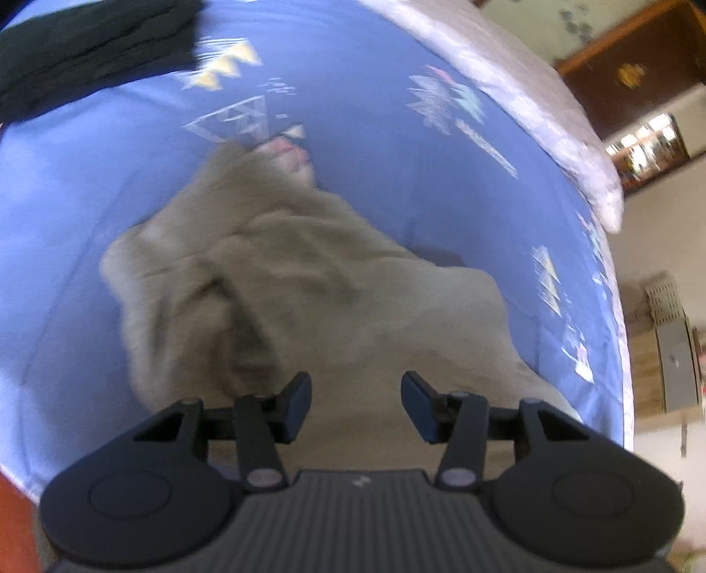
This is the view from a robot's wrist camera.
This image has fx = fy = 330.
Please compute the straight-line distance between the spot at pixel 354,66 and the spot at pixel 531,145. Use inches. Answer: 21.9in
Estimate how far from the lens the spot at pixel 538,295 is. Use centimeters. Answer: 45.0cm
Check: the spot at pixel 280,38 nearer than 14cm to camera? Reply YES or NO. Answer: NO
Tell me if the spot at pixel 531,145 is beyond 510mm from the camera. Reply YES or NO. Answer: YES
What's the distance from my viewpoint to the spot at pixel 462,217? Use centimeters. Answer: 39.3cm
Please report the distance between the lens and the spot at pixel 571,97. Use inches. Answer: 36.9in
